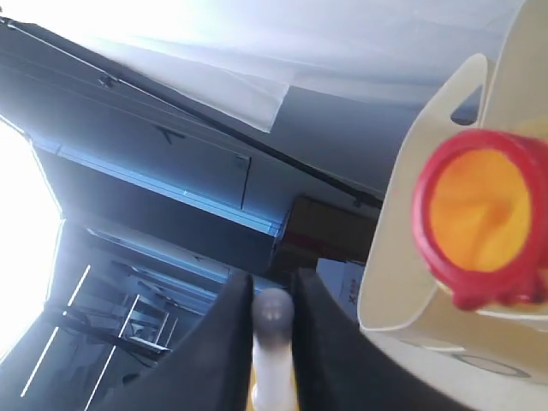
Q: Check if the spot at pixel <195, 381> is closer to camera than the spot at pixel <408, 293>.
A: yes
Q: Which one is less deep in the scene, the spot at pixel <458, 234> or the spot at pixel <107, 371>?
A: Pretty sure it's the spot at pixel <458, 234>.
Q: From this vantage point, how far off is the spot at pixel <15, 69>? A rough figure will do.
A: The depth is 1.83 m.
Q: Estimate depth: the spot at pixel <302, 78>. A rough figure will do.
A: It's 0.93 m away.
